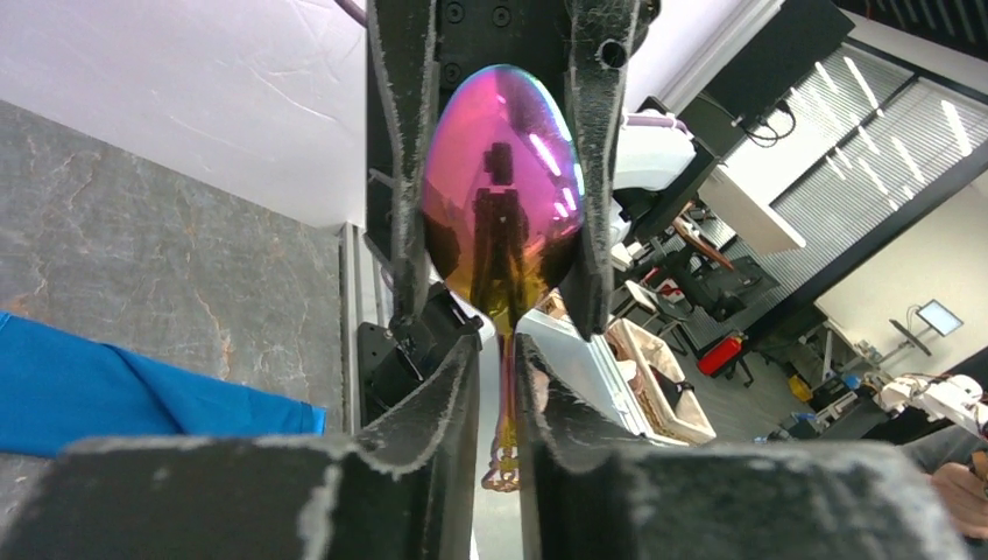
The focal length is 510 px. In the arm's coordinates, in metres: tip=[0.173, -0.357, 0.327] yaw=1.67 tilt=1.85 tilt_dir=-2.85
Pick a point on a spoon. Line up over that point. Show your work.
Spoon: at (501, 188)
Going straight down, the gripper lands at: (495, 344)
Error right in the picture ≈ -0.030 m
Error up in the picture ≈ -0.016 m, ignoring height (the point only appears above the landing spot because of the viewpoint)
Picture right, in the arm's axes = (cos(yaw), sin(yaw)) = (cos(1.67), sin(1.67)) = (-0.099, 0.995)
Picture up, in the arm's axes = (-sin(yaw), cos(yaw)) = (-0.995, -0.099)
Move = error right · picture right + error up · picture up = -0.030 · (-0.099, 0.995) + (-0.016) · (-0.995, -0.099) = (0.019, -0.028) m
Goal = tip + move = (0.173, -0.357) + (0.019, -0.028) = (0.192, -0.385) m
Distance to move = √(0.019² + (-0.028)²) = 0.034 m
Already lined up (within 0.02 m)? 0.034 ≥ 0.02, so no
